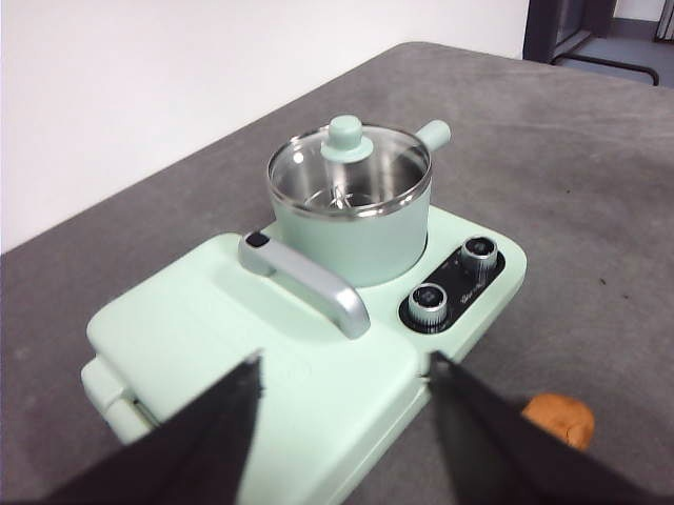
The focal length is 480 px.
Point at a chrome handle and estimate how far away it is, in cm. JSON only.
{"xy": [304, 282], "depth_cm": 37.6}
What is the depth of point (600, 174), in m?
0.656
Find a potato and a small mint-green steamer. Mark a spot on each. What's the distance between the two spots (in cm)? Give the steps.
Potato: pixel (558, 417), depth ≈ 37.6 cm
Small mint-green steamer: pixel (354, 226), depth ≈ 40.7 cm
Offset in the image plane ≈ 21.9 cm
Depth offset = 40.7 - 37.6 = 3.1 cm
Straight-line distance = sqrt(offset in the image plane^2 + depth offset^2) = sqrt(21.9^2 + 3.1^2) = 22.1 cm
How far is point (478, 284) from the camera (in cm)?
44.7
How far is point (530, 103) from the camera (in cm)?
82.3
